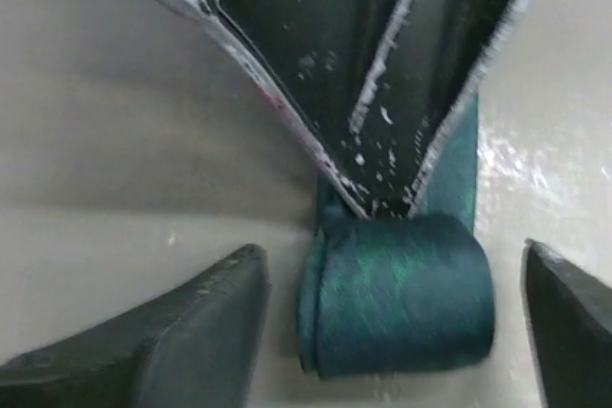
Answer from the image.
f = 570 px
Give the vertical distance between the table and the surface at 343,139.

36 mm

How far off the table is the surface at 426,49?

49 mm

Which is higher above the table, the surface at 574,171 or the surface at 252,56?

The surface at 252,56

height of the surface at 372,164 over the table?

30 mm

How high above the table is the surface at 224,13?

65 mm

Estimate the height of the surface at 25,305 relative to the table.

0 mm

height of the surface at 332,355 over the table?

24 mm

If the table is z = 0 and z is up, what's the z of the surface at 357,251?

27 mm

